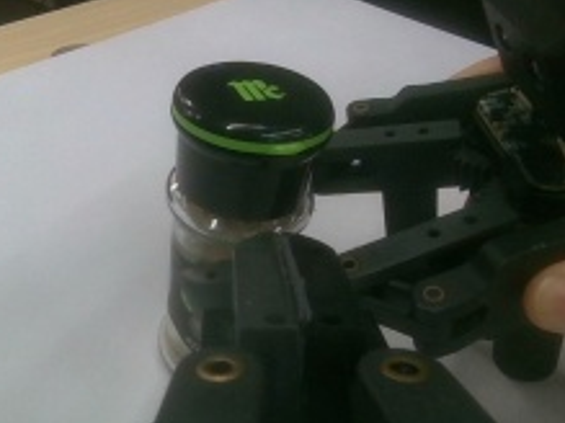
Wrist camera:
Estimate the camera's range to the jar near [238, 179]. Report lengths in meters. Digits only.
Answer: 0.137
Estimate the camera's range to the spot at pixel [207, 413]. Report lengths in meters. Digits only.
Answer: 0.062
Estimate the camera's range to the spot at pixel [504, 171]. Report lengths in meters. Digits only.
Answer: 0.158
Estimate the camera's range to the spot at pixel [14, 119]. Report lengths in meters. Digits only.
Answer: 0.305
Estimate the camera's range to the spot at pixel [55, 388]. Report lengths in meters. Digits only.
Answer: 0.185
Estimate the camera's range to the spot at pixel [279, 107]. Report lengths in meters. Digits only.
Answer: 0.140
